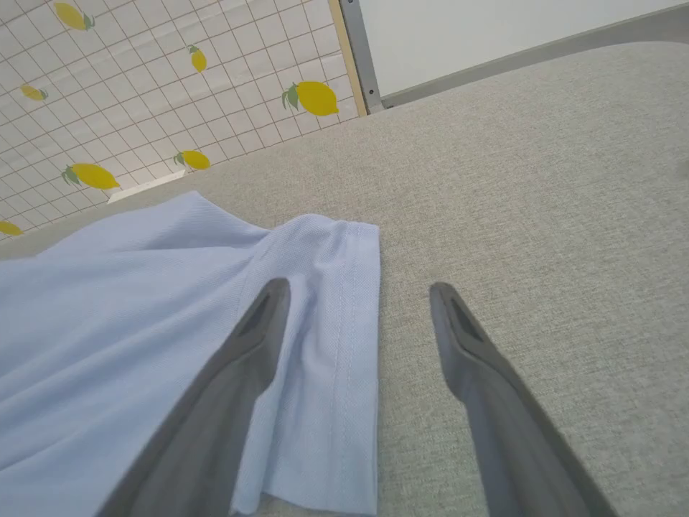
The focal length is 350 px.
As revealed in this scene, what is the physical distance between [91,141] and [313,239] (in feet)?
2.609

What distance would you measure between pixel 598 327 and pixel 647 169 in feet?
0.384

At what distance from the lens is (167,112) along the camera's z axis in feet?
2.401

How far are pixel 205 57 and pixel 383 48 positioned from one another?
422 millimetres

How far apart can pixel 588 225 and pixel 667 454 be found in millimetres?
109

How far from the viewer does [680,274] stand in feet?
0.508

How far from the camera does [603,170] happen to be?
0.677 feet

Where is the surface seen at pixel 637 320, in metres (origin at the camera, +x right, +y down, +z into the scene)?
(0.125, 0.026, 0.147)

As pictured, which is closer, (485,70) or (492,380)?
(492,380)

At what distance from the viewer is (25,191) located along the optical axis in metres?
0.824

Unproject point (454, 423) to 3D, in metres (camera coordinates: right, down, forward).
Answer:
(0.044, 0.065, 0.139)

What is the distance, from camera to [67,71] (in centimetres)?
65.4

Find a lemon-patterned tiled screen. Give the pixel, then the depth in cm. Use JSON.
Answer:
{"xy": [102, 94], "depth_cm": 69.1}

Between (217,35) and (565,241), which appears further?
(217,35)

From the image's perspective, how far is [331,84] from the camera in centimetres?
72.3

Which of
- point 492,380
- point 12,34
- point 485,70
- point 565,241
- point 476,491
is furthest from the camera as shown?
point 485,70

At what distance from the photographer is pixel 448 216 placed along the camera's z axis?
0.211 meters

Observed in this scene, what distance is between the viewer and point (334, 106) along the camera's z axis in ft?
2.479
